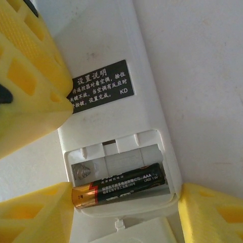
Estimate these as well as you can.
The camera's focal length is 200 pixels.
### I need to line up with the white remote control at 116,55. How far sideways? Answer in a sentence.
Measured sideways from the fingers, the position of the white remote control at 116,55 is 0.6 cm left.

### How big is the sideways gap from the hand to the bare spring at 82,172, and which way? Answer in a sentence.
Measured sideways from the fingers, the position of the bare spring at 82,172 is 2.3 cm left.

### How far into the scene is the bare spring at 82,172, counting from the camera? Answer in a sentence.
In this image, the depth of the bare spring at 82,172 is roughly 10.0 cm.

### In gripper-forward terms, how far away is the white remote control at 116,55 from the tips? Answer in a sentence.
Ignoring sideways offset, the white remote control at 116,55 is ahead of the fingertips along the gripper's axis by 3.0 cm.

